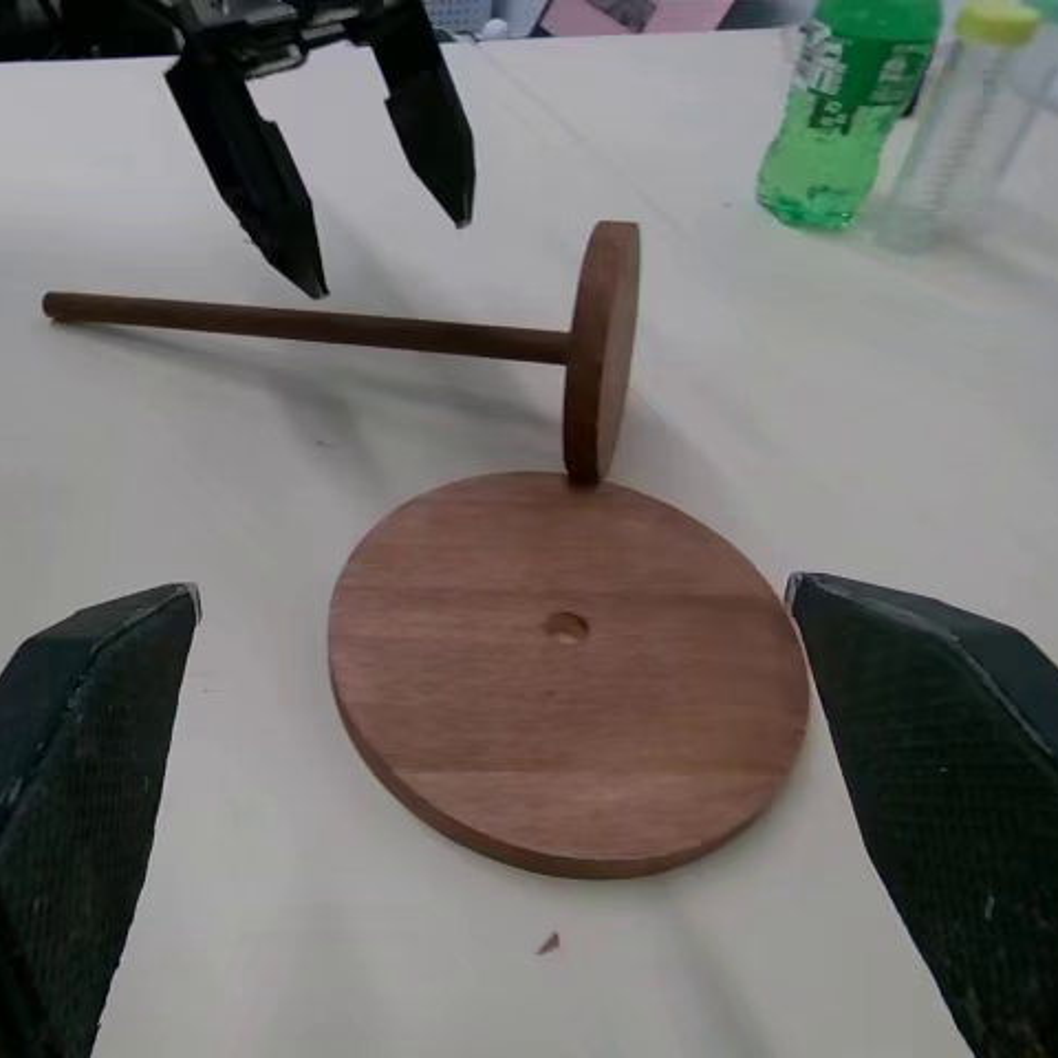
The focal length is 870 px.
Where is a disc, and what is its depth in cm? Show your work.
Pixel: (567, 673)
Edges: (328, 631), (804, 722)
Size in the image = sqrt((804 - 328)^2 + (722 - 631)^2) = 485 px
Physical size ≈ 13.7 cm
Distance from the camera = focal length * physical size / size in the image = 870 * 13.7 / 485 = 24.6 cm
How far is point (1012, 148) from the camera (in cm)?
45.4
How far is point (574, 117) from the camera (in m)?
0.594
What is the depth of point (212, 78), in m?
0.270
